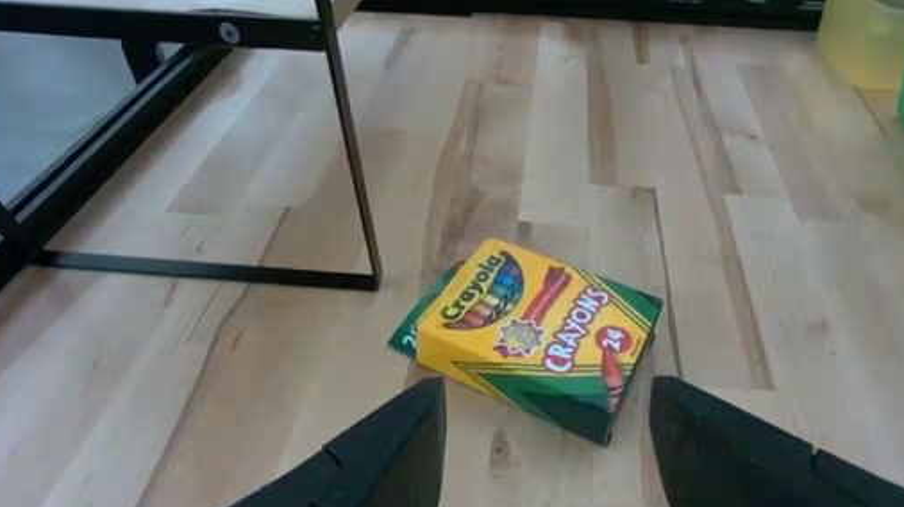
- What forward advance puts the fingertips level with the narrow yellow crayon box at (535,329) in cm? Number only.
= 14.7
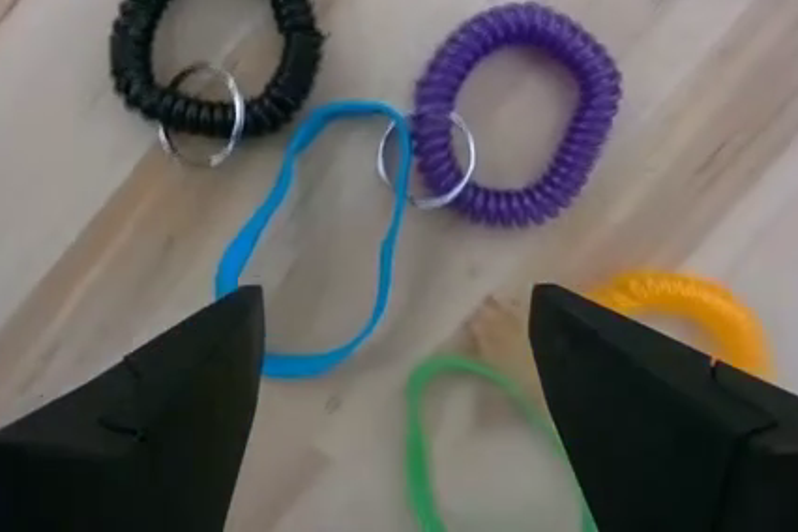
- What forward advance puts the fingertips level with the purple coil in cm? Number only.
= 5.2
